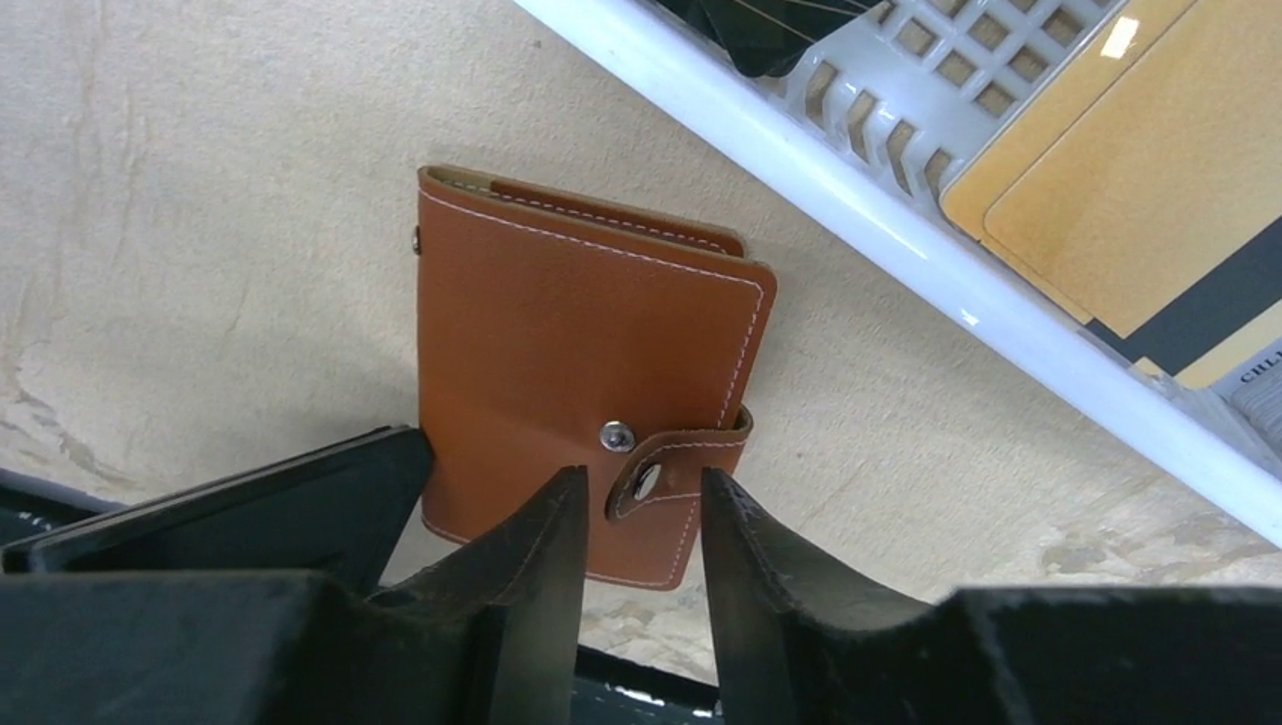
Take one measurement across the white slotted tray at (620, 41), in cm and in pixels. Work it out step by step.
Real size ~ 1.1 cm
Edge pixels: (895, 277), (937, 219)
Size in pixels = sqrt((937 - 895)**2 + (277 - 219)**2) = 72 px
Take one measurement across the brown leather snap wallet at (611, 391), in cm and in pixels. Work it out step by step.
Real size ~ 8.1 cm
Edge pixels: (419, 348), (751, 424)
Size in pixels = sqrt((751 - 419)**2 + (424 - 348)**2) = 341 px
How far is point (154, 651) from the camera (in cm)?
3.1
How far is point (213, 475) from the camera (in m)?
0.211
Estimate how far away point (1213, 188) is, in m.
0.098
